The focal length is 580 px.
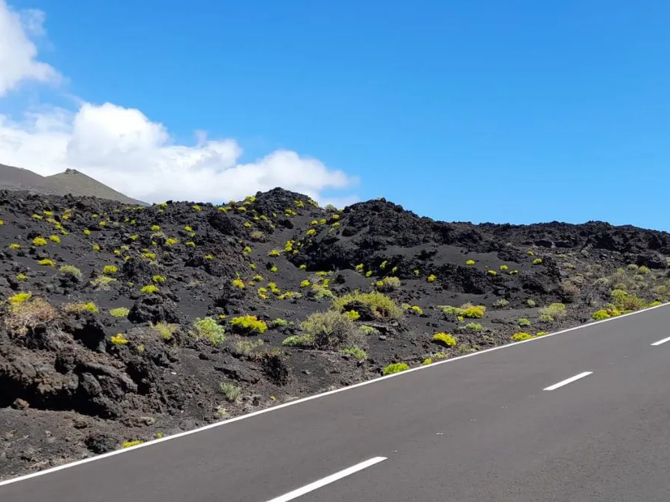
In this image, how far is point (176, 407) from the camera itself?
417 inches

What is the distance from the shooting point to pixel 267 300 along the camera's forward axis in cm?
2744

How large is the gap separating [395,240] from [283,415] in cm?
3566

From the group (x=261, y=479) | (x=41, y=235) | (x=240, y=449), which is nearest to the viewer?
(x=261, y=479)

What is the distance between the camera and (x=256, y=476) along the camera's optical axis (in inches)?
252

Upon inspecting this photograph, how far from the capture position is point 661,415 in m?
7.95

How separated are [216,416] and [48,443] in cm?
278

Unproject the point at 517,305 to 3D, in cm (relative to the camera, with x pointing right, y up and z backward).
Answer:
(902, -269, -2865)

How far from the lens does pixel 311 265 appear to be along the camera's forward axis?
45.5 m

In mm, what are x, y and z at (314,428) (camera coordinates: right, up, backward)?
(-294, -2573, -8364)

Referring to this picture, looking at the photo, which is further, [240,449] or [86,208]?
[86,208]

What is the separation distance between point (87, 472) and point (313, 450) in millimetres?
2785

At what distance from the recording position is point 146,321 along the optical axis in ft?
52.7

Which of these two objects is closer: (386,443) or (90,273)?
(386,443)

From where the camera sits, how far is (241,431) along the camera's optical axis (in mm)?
8440

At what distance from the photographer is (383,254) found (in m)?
41.6

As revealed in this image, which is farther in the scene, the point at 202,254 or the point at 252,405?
the point at 202,254

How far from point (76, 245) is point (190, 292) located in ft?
50.7

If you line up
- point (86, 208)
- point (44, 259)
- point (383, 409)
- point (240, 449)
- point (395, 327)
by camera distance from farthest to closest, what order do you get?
point (86, 208)
point (44, 259)
point (395, 327)
point (383, 409)
point (240, 449)

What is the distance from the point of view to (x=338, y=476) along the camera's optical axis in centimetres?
618

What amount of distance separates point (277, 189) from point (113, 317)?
54.0m

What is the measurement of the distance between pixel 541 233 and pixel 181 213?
48.7 metres

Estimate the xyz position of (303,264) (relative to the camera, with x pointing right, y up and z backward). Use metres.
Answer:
(-2.52, -1.12, -46.16)
